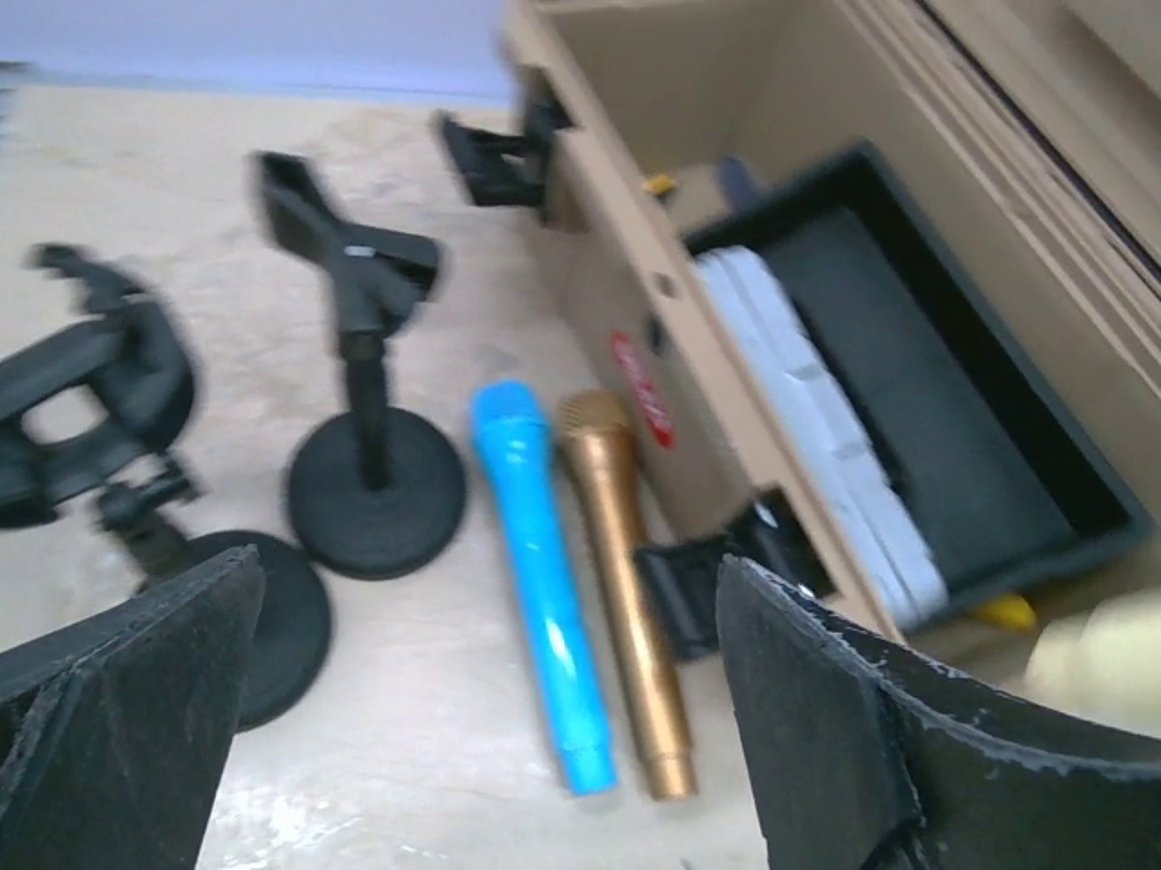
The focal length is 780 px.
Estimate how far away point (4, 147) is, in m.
0.558
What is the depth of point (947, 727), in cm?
7.1
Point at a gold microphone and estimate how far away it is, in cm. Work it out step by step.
Location: (592, 417)
Edges: (583, 392), (685, 796)
Apparent size = √((685 − 583)² + (796 − 392)²) = 417 px
Physical size ≈ 23.1 cm
Distance from the camera = focal length × physical size / apparent size = 780 × 23.1 / 417 = 43.2 cm
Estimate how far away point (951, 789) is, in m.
0.068
